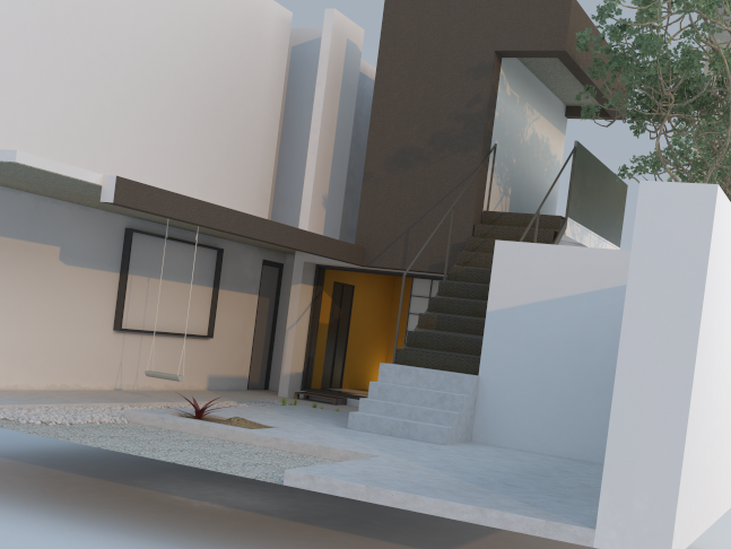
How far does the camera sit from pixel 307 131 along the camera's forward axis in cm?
1610

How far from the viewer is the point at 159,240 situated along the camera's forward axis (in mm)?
13258

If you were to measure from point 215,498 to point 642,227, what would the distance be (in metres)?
5.43

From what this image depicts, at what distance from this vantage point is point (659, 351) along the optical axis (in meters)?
6.13

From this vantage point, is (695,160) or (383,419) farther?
(695,160)

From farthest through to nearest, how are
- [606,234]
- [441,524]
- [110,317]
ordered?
[606,234], [110,317], [441,524]

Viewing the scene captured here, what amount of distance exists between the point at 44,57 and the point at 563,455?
280 inches

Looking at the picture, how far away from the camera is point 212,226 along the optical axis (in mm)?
11007

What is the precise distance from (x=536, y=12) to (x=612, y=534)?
349 inches

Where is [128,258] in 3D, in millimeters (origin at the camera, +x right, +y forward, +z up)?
(-2930, 12624, 191)

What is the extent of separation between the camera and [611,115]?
637 inches

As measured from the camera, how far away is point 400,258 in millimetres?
13873

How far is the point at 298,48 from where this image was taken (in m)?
16.3

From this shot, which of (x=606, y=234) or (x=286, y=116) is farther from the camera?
(x=286, y=116)

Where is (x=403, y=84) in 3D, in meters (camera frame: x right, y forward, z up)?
(0.55, 14.13, 2.64)

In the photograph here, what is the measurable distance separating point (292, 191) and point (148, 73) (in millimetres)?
3778

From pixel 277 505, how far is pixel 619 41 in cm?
688

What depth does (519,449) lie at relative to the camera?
34.8 ft

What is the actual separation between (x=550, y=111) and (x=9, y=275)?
8.74 meters

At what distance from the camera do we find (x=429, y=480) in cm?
753

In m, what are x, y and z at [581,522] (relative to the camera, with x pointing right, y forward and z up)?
(1.42, 6.41, -1.63)

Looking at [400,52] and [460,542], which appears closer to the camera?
[460,542]

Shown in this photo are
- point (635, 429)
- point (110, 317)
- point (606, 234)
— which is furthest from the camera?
point (606, 234)
